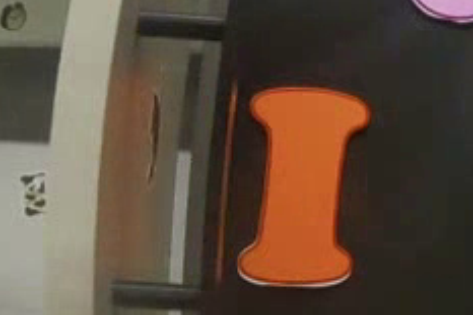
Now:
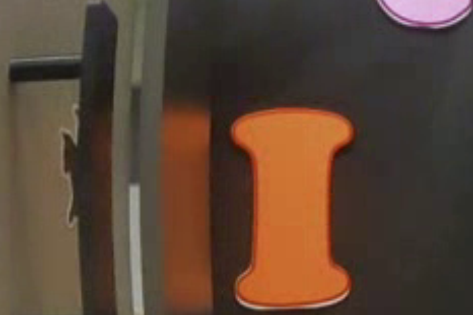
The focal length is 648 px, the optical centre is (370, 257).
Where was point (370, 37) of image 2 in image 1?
[396, 25]
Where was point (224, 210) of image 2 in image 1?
[237, 183]
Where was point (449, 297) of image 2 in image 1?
[447, 288]
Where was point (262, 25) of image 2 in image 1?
[292, 4]
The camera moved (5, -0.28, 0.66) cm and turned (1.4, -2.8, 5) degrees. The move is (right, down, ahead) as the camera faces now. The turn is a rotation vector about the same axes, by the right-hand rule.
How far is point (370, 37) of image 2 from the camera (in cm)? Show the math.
In image 1: (396, 25)
Lens distortion: too large to triangulate
Depth by eye ≈ 89.9 cm
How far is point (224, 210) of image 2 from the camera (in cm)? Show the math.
In image 1: (237, 183)
Lens distortion: too large to triangulate
Depth by eye ≈ 86.1 cm
